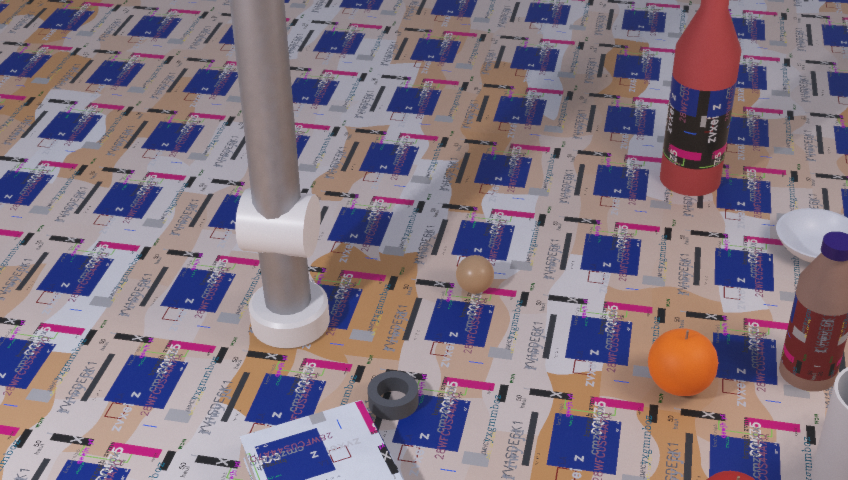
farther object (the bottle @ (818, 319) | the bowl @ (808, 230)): The bowl
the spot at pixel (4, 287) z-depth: 135 centimetres
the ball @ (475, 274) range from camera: 130 centimetres
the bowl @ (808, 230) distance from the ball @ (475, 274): 41 centimetres
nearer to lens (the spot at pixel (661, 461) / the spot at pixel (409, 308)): The spot at pixel (661, 461)
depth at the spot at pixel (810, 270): 113 centimetres
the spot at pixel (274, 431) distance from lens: 112 centimetres
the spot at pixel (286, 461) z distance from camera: 109 centimetres
